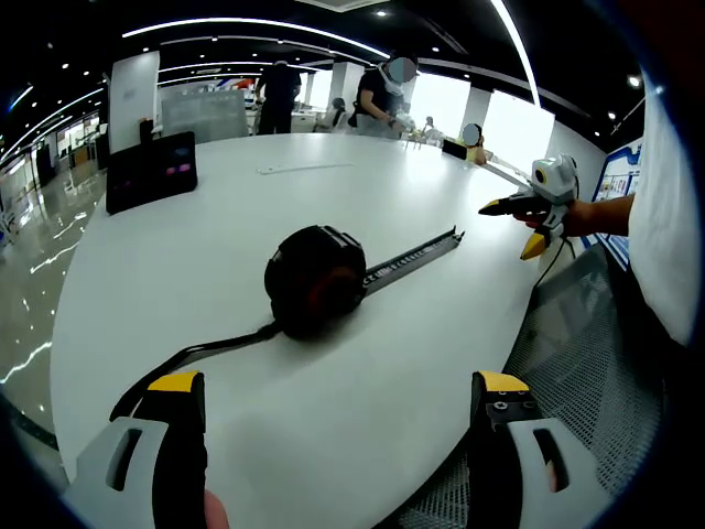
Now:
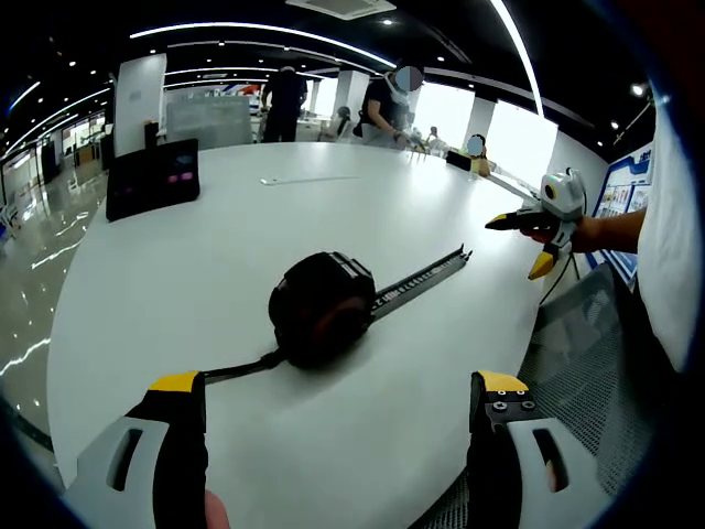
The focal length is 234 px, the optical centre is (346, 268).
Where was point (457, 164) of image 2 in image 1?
[453, 153]
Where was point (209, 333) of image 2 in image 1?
[208, 310]
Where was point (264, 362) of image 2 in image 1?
[261, 333]
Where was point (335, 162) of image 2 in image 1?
[330, 151]
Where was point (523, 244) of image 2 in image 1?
[516, 227]
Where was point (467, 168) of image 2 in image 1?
[463, 156]
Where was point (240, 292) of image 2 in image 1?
[238, 272]
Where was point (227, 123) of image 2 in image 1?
[222, 118]
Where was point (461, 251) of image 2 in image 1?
[453, 232]
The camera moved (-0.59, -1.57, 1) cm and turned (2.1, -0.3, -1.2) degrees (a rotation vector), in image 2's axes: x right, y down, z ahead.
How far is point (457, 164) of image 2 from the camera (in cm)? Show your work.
Match in image 1: (453, 153)
Lens distortion: too large to triangulate
Depth ~ 170.2 cm
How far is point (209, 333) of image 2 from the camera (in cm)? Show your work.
Match in image 1: (208, 310)
Lens distortion: too large to triangulate
Depth ~ 18.7 cm
